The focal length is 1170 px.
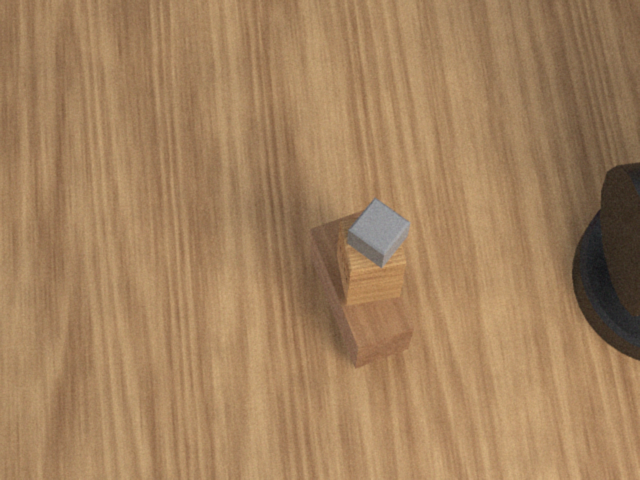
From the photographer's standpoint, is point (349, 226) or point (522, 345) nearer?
point (349, 226)

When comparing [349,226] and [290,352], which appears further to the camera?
[290,352]

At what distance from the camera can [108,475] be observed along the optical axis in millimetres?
834

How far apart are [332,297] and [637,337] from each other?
219 millimetres

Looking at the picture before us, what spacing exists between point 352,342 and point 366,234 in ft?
0.413

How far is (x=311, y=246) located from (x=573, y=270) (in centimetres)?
19.8

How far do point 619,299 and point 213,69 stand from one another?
1.211 feet

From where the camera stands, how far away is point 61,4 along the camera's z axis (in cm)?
96.5

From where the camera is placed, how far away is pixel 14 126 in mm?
927

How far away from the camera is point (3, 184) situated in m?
0.910

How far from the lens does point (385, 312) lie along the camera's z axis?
81.4cm

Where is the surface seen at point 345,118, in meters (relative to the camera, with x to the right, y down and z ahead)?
(0.020, -0.097, 0.931)

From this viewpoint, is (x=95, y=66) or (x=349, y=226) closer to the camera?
(x=349, y=226)

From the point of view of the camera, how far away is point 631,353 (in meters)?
0.853

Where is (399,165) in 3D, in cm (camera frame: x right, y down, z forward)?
(6.2, -5.8, 91.7)

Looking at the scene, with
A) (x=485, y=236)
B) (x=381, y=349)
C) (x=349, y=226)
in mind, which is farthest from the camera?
(x=485, y=236)

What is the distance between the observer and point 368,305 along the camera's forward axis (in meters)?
0.815

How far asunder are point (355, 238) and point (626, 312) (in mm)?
232

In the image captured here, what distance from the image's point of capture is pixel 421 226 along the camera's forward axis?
90.0 centimetres

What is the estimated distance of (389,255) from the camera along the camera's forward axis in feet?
2.423

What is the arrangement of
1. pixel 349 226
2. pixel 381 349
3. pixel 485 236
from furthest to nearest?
pixel 485 236
pixel 381 349
pixel 349 226

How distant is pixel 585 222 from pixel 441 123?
0.137 metres

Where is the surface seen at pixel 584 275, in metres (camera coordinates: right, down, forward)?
(0.192, 0.026, 0.852)
